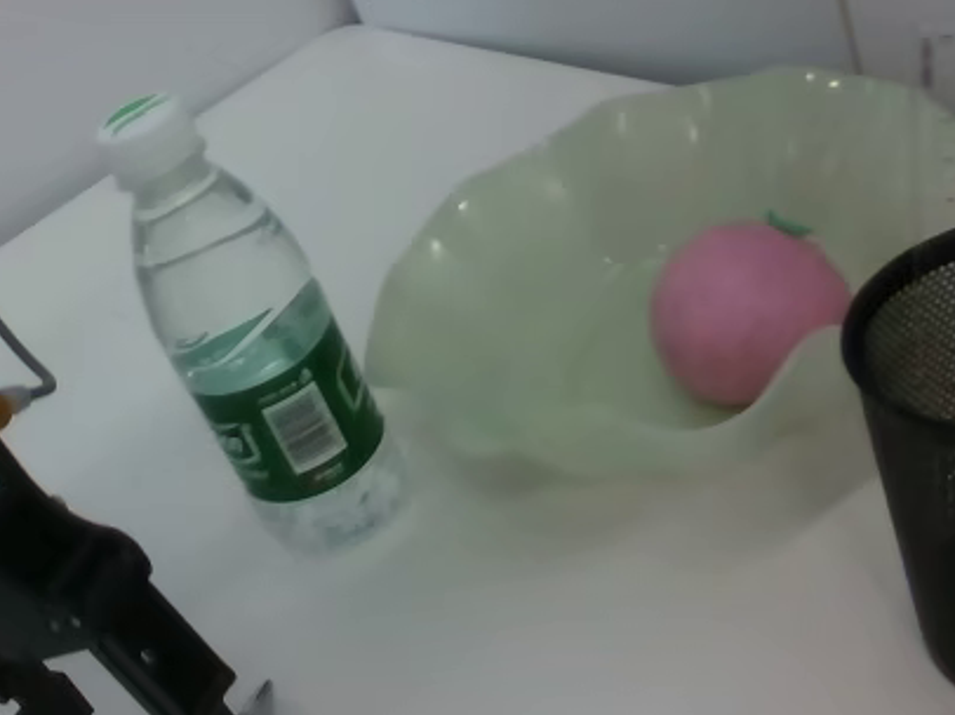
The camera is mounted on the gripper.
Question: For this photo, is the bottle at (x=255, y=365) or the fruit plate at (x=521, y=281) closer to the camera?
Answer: The bottle.

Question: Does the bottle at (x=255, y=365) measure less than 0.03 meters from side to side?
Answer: No.

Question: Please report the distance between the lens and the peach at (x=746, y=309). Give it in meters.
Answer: 0.463 meters.

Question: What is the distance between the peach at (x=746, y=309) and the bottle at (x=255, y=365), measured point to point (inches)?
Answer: 6.4 inches.

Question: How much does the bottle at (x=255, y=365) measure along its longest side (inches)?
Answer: 7.2 inches.

